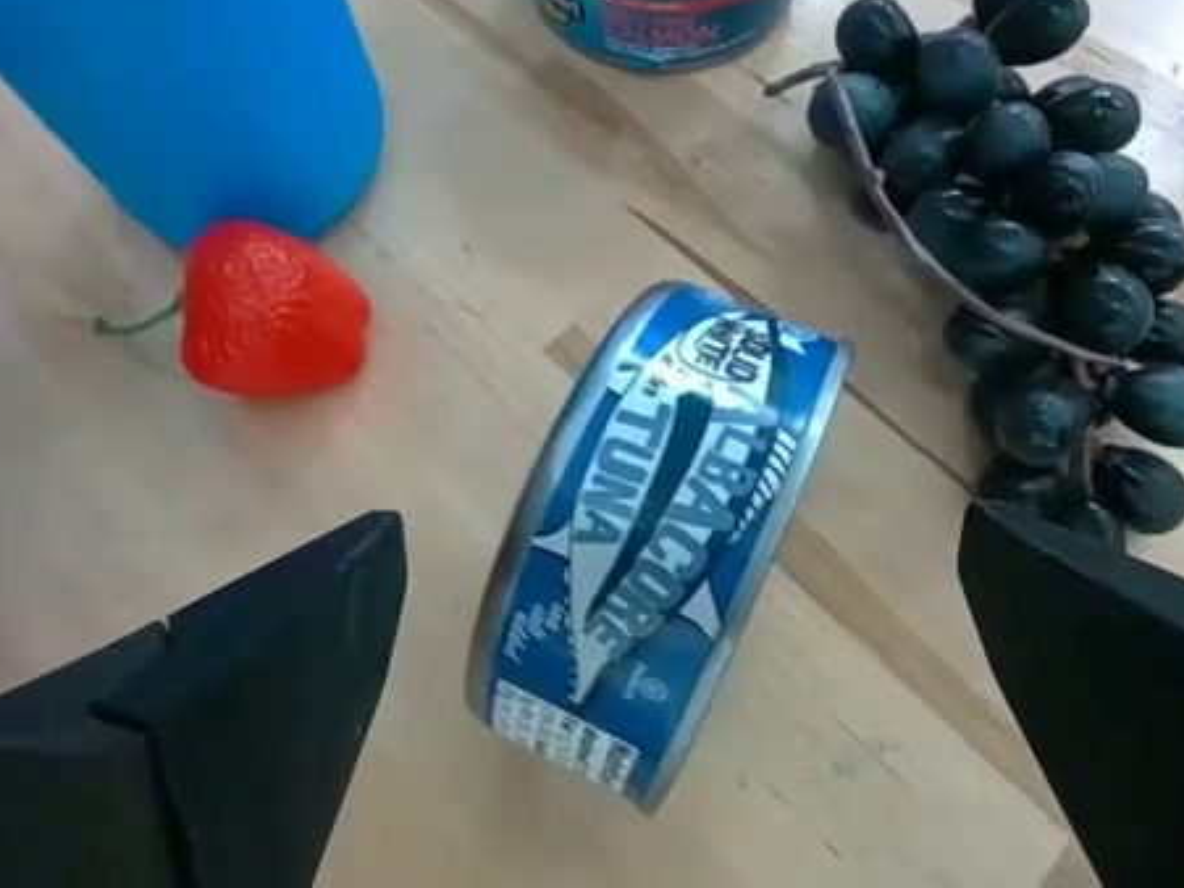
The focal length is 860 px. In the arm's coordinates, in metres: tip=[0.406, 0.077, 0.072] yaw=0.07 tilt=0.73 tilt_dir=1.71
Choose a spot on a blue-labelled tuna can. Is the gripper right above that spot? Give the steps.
Blue-labelled tuna can: pixel (655, 574)
Going straight down, the gripper lands at: (704, 555)
Error right in the image: about -0.006 m
Error up in the image: about -0.003 m
Image right, in the arm's axes = (cos(yaw), sin(yaw)) = (cos(0.07), sin(0.07)) = (0.998, 0.070)
Image up, in the arm's axes = (-sin(yaw), cos(yaw)) = (-0.070, 0.998)
Move = error right * image right + error up * image up = -0.006 * (0.998, 0.070) + (-0.003) * (-0.070, 0.998) = (-0.006, -0.003) m
Goal = tip + move = (0.406, 0.077) + (-0.006, -0.003) = (0.400, 0.074) m
Length of the move = sqrt((-0.006)^2 + (-0.003)^2) = 0.007 m
Lined up (within 0.02 m)? 0.007 < 0.02, so yes
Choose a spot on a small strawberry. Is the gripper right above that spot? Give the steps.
Small strawberry: pixel (274, 313)
Going straight down, the gripper lands at: (704, 555)
Error right in the image: about -0.088 m
Error up in the image: about 0.062 m
Image right, in the arm's axes = (cos(yaw), sin(yaw)) = (cos(0.07), sin(0.07)) = (0.998, 0.070)
Image up, in the arm's axes = (-sin(yaw), cos(yaw)) = (-0.070, 0.998)
Move = error right * image right + error up * image up = -0.088 * (0.998, 0.070) + 0.062 * (-0.070, 0.998) = (-0.092, 0.056) m
Goal = tip + move = (0.406, 0.077) + (-0.092, 0.056) = (0.314, 0.133) m
Length of the move = sqrt((-0.092)^2 + 0.056^2) = 0.108 m
Lined up (within 0.02 m)? 0.108 >= 0.02, so no
